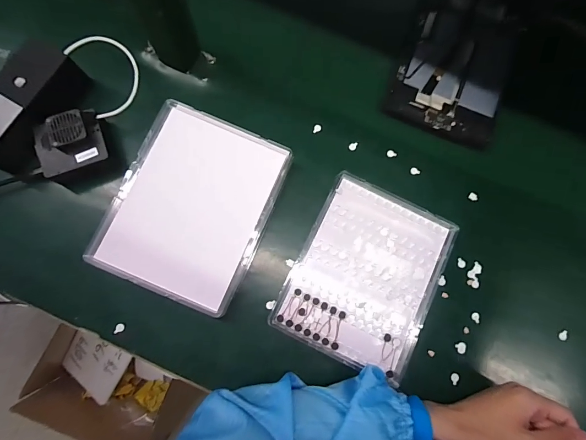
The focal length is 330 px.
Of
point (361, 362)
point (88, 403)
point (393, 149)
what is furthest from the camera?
point (88, 403)

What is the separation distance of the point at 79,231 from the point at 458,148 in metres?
0.506

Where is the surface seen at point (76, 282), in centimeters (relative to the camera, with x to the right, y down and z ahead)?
(-26.2, 7.5, 40.0)

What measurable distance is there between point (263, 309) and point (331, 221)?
0.453 ft

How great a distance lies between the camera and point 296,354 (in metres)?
0.412

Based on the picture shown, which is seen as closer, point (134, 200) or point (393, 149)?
point (134, 200)

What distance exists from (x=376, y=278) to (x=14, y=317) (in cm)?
120.6

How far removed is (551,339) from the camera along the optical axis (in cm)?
41.6

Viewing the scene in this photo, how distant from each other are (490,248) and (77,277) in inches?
20.50

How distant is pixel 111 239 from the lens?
1.260 feet

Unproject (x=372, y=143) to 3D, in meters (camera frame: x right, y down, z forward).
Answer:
(0.109, -0.105, 0.454)

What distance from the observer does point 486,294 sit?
1.390 ft

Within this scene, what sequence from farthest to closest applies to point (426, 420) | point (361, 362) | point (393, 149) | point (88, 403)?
point (88, 403)
point (393, 149)
point (361, 362)
point (426, 420)

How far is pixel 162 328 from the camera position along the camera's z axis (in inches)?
15.46

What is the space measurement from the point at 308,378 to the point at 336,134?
12.59 inches

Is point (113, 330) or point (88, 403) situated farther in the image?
point (88, 403)

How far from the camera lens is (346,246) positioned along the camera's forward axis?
1.365 ft

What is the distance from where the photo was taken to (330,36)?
18.85 inches

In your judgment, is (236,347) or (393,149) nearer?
(236,347)

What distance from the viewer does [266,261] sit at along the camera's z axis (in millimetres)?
419

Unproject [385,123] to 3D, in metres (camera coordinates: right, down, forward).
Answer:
(0.127, -0.133, 0.456)

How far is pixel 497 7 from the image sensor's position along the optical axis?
483 millimetres

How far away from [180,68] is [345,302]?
1.231 feet
